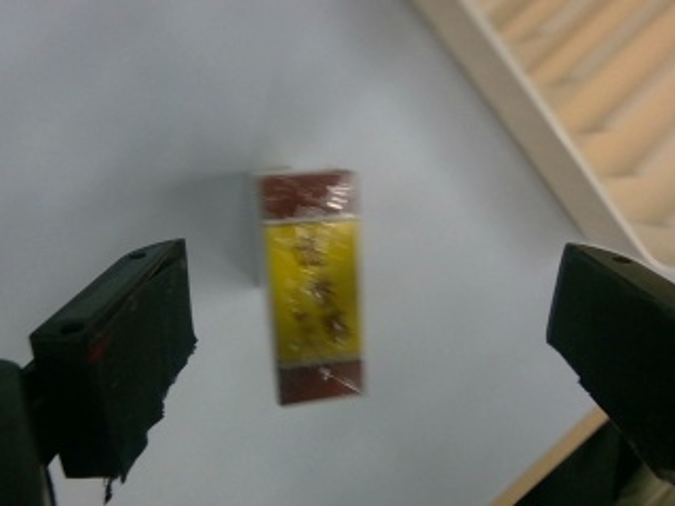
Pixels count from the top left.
In camera coordinates, point 340,199 has a depth of 11.1 centimeters.
Of point 467,260 and point 562,310, the one in front from the camera's view is point 562,310.
The depth gap between point 125,287 and the farther point 332,422 is 18.0 centimeters.
The distance between the camera and point 376,460 comes out to 26.6 centimeters.
The distance between the camera and point 467,182 comes out to 24.6 centimeters.
